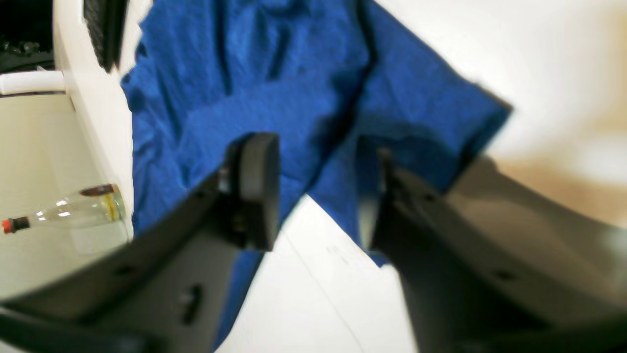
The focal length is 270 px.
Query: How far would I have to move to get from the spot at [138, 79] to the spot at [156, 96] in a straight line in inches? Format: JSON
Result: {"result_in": 2.0}
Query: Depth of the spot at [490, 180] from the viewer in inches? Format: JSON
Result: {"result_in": 3.9}
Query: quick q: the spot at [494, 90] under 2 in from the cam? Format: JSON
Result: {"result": false}
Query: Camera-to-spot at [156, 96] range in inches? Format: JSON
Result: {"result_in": 11.6}
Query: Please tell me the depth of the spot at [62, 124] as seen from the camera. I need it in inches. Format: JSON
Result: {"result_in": 32.1}
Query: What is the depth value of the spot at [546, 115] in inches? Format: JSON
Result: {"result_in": 3.3}
